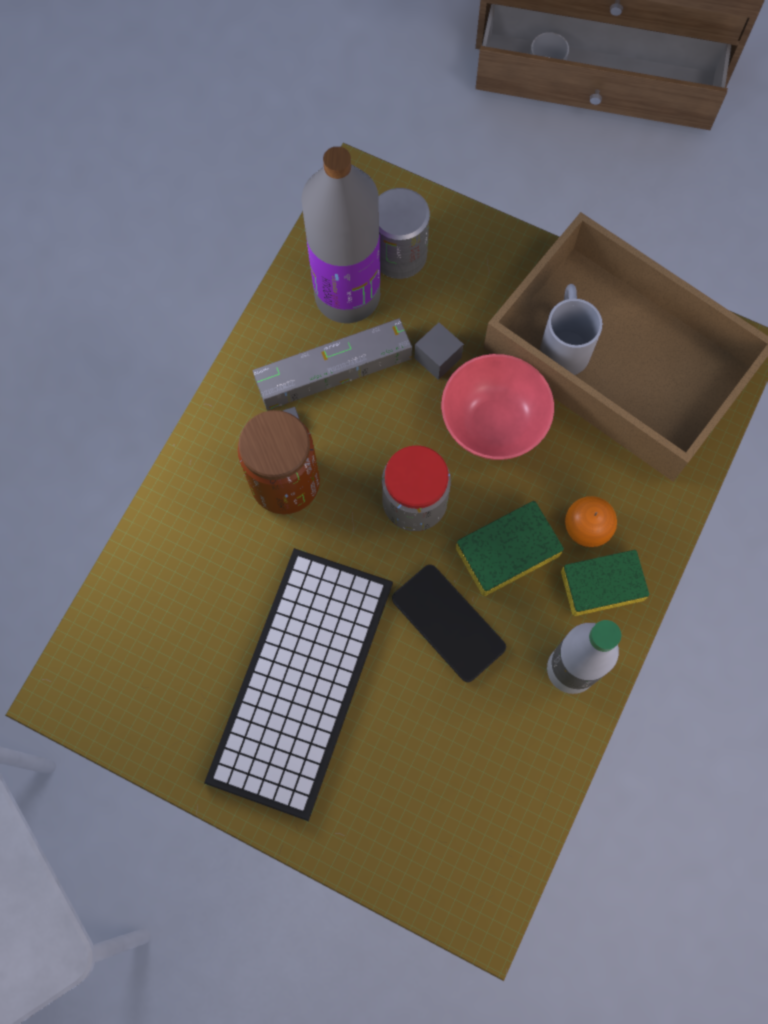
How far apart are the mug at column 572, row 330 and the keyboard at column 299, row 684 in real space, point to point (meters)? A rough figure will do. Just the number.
0.6
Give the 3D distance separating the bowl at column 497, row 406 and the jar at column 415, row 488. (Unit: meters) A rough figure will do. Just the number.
0.2
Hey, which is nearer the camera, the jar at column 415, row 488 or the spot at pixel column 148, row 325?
jar at column 415, row 488
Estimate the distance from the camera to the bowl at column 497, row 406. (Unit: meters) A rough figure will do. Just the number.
1.5
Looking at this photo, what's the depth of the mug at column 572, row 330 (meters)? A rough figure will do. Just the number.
1.5
